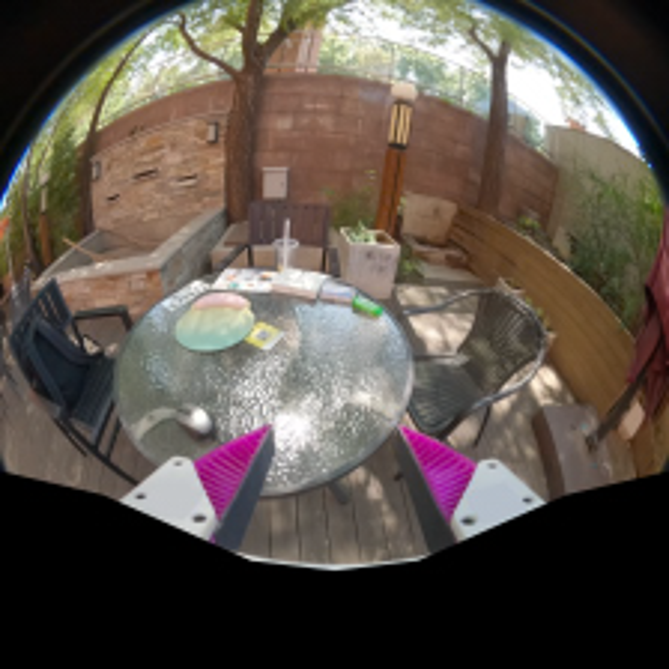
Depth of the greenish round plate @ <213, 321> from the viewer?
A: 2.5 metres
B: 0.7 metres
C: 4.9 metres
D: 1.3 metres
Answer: B
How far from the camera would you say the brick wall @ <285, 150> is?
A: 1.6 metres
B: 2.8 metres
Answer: B
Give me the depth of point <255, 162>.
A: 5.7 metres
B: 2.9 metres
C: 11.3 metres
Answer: B
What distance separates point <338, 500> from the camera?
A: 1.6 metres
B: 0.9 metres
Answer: B
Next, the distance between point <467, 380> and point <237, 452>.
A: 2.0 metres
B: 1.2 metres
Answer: B
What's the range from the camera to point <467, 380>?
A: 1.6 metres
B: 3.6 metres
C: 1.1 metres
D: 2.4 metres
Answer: C
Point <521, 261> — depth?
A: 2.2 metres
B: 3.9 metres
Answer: A
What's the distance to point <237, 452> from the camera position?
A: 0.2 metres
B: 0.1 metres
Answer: B
